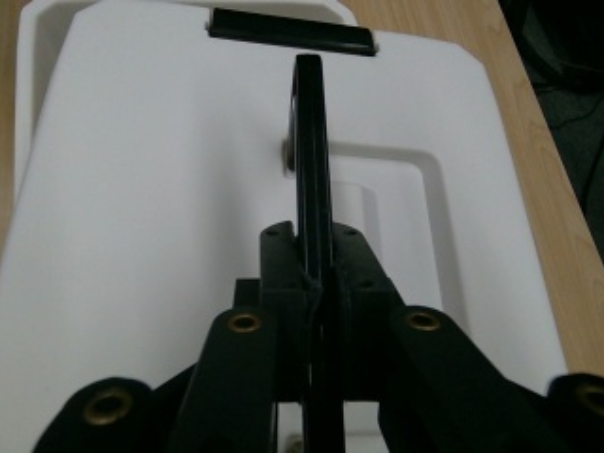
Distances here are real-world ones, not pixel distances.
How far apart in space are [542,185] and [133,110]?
38.8cm

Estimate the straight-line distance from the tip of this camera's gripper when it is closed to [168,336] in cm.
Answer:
6.5

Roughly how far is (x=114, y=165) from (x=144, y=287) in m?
0.054

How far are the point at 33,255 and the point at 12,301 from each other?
18mm

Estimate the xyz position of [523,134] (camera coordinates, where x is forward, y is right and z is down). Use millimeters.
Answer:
(437, 227, -94)

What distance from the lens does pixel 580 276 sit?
38.4 centimetres

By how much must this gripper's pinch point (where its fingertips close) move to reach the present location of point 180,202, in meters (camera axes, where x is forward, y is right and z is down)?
(0.053, -0.051, -0.016)

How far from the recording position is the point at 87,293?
13.8 cm

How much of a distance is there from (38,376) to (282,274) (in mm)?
90

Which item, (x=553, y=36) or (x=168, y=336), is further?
(x=553, y=36)

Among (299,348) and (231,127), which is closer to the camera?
(299,348)

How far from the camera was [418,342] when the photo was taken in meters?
0.066

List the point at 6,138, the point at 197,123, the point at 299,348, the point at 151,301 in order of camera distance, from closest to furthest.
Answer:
the point at 299,348, the point at 151,301, the point at 197,123, the point at 6,138

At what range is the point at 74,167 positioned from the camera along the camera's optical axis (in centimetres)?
15.9

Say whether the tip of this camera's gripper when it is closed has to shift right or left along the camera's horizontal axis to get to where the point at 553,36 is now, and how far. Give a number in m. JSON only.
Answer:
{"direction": "right", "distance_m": 0.892}

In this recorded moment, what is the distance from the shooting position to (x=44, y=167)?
15.6cm

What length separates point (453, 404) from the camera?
5.3cm

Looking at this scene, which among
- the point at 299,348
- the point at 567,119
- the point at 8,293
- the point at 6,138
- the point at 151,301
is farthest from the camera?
the point at 567,119

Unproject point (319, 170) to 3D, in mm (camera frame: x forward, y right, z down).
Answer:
(102, 4, -14)

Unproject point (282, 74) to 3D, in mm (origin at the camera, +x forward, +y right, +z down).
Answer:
(198, -10, -73)

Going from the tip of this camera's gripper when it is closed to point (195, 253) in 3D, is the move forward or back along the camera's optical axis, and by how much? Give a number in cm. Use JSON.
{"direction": "forward", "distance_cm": 4.8}

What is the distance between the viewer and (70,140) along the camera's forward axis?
0.534 feet

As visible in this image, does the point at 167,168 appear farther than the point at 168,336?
Yes

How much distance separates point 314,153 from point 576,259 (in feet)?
1.244

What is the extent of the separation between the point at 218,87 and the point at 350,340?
0.148 meters

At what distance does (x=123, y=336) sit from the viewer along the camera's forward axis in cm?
13.6

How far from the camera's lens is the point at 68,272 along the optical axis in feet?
0.456
